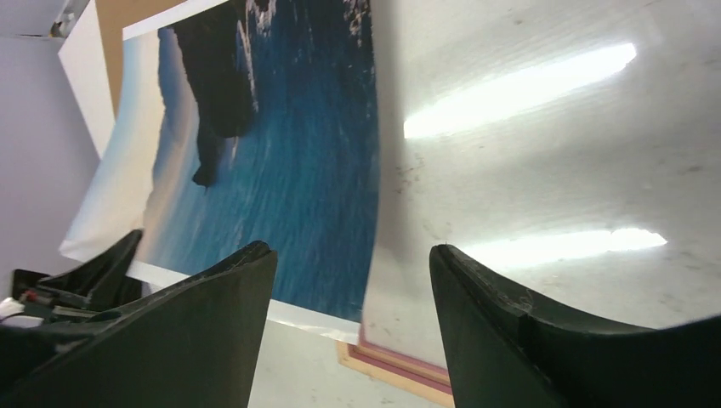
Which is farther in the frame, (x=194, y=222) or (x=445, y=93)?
(x=194, y=222)

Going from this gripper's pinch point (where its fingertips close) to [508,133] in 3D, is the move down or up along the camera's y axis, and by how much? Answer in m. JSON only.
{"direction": "up", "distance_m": 0.064}

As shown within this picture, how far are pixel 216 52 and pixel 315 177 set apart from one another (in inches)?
7.19

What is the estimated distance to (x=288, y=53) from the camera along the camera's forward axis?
0.313m

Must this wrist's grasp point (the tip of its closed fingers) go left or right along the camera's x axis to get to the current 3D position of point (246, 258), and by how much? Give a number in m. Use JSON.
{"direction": "left", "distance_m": 0.033}

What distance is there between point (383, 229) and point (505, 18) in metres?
0.183

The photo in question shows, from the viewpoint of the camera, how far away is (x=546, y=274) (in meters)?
0.253

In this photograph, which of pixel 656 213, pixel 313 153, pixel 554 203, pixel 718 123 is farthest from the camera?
pixel 313 153

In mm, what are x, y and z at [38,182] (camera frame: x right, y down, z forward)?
(-525, -35, 600)

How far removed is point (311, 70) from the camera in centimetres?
30.3

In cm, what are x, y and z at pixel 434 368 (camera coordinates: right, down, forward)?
(6.8, 14.8, 32.9)

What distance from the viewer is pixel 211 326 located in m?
0.088

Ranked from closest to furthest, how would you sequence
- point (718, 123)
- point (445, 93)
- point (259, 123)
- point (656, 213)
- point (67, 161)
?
point (718, 123) < point (656, 213) < point (445, 93) < point (259, 123) < point (67, 161)

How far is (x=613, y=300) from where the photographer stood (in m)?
0.233

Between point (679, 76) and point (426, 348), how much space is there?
10.41 inches

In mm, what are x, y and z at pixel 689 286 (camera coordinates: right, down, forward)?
(190, 47, 208)

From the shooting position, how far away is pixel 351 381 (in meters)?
0.403

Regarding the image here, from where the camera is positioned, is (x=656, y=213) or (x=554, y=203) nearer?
(x=656, y=213)

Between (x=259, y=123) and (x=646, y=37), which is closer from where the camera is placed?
(x=646, y=37)

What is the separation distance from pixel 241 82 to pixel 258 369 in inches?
15.16

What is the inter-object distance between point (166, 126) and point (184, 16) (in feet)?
0.395

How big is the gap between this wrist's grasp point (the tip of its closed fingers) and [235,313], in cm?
5.6

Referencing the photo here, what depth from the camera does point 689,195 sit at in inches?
7.79

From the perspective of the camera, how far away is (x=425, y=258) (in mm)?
307

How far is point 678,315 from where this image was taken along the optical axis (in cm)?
21.5

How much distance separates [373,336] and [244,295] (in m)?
0.277

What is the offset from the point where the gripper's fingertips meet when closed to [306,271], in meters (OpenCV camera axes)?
(-0.036, 0.034, 0.134)
